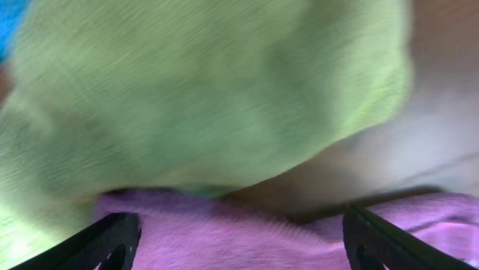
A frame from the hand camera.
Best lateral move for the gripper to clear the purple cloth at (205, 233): right.
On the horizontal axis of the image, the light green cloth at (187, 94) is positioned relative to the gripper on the left.
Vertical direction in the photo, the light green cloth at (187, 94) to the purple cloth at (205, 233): down.
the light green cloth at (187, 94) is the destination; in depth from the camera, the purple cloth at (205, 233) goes closer
